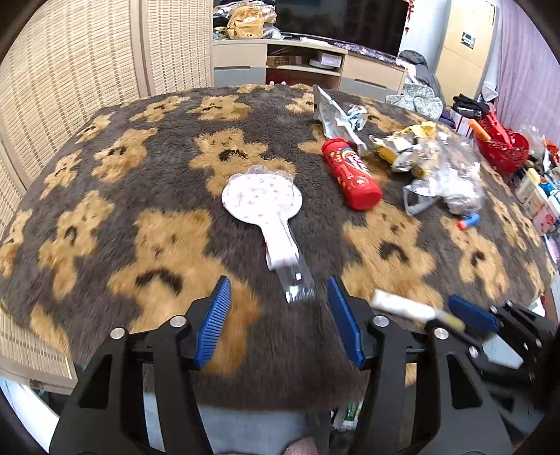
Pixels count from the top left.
Input: Looking at this photo, what's the depth of point (429, 323), in inches? Digits only.
Output: 4.8
Input: What's the range from the camera to point (234, 48), in inches? Digits only.
Output: 39.9
Input: Compare the depth of point (181, 82) and point (199, 74); which is closer to the camera?
Output: point (181, 82)
Input: Tell which is farther away: point (246, 205) or point (305, 403).
Output: point (246, 205)
Input: Please report the distance between the lens and point (454, 166). I need it in inches. Digits only.
Output: 7.2
